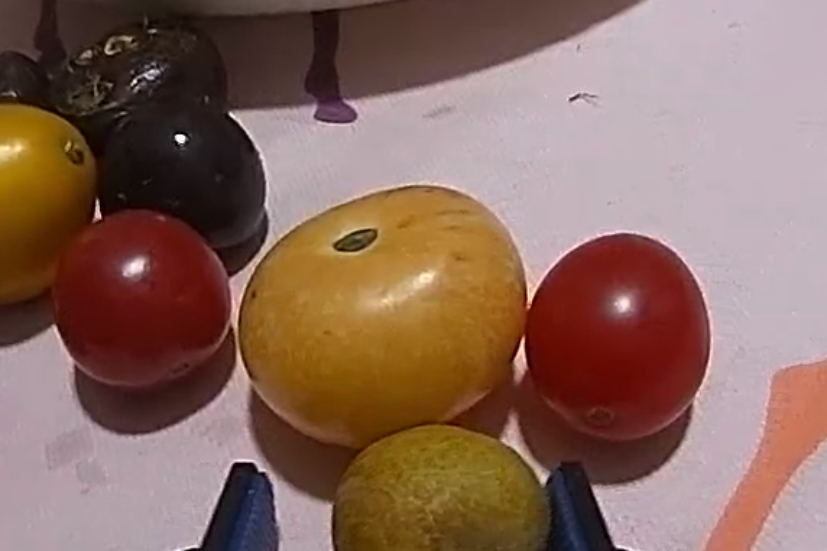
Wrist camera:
(1) Suppose the planner flips the frame vertically. Which side, right or left, holds the red tomato at x=616, y=339?
Solution: right
(2) What sign is the yellow tomato at x=2, y=201's horizontal offset from centre if leftward counts as positive, positive or negative?
Solution: positive
(3) To list the large pale-orange fruit at x=385, y=314 ahead of the red tomato at x=616, y=339 when naming things across the image from one edge to the other, which edge, right or left, do you begin at?
Solution: left
(4) After rotating the photo 90 degrees clockwise, is the small brownish-green fruit at x=438, y=519 higher or lower than the yellow tomato at x=2, y=201?
Solution: lower
